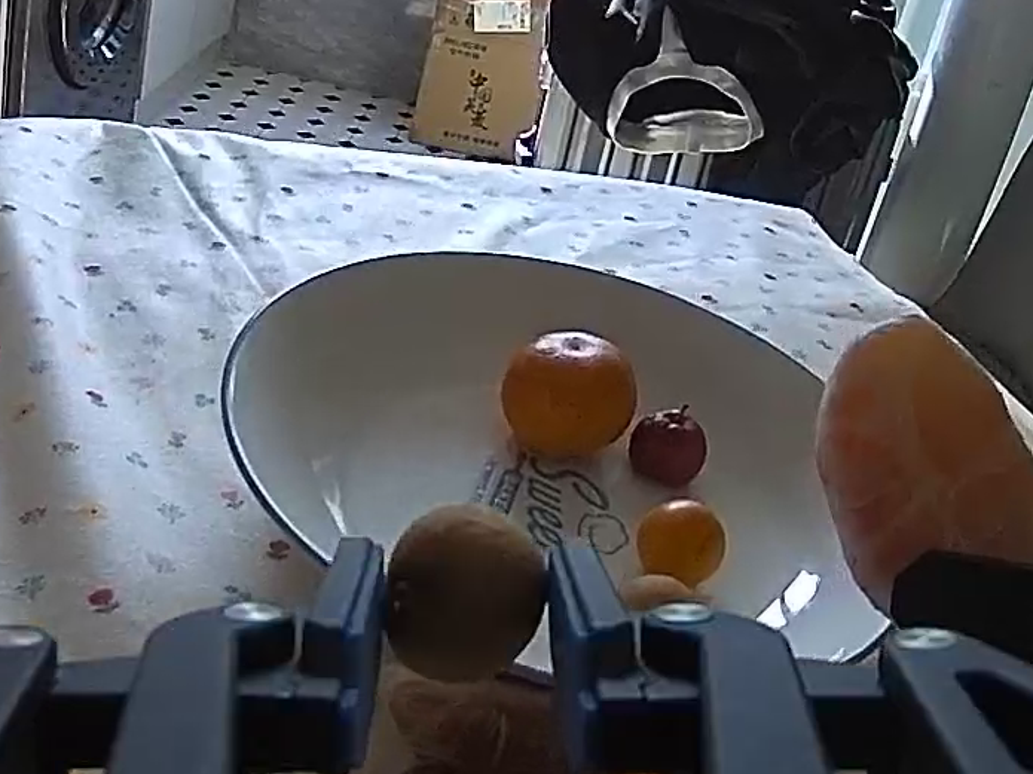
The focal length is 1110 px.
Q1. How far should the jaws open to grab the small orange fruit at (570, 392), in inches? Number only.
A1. 1.7

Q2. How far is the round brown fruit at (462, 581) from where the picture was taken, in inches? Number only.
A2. 5.8

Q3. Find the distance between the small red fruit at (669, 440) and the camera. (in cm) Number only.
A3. 35.3

